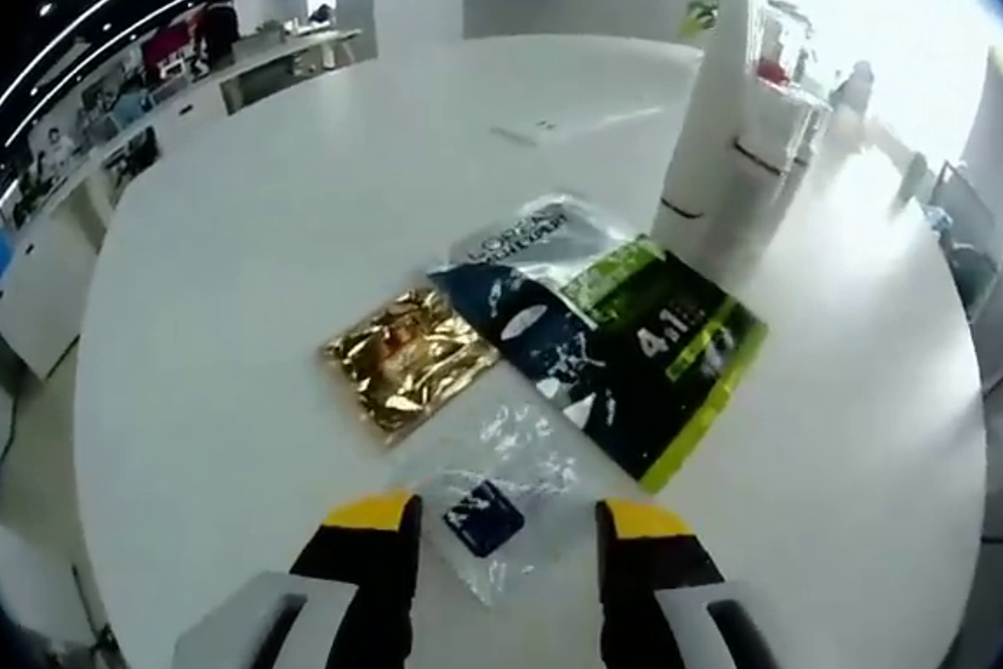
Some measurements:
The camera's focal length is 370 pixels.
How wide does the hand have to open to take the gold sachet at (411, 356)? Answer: Around 5.9 centimetres across.
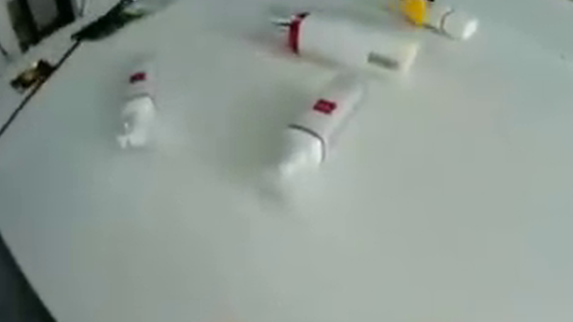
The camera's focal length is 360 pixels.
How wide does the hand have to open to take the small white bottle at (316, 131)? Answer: Around 2.9 centimetres across.
